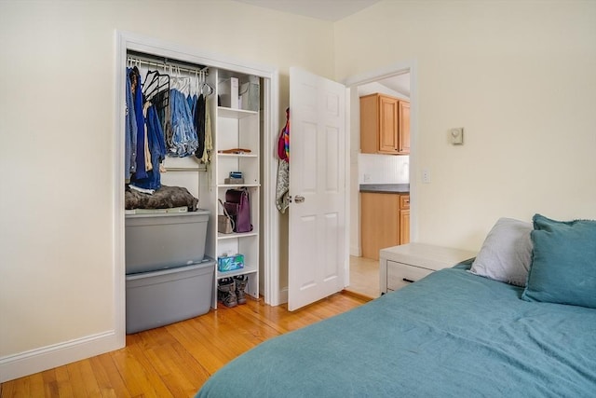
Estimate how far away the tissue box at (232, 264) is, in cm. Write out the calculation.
Opposite edges: (217, 264), (244, 261)
Physical size: about 25.5 cm
Size in pixels = sqrt((244 - 217)^2 + (264 - 261)^2) = 27 px
Focal length: about 350 px
Distance = focal length * physical size / size in pixels = 350 * 25.5 / 27 = 330.6 cm
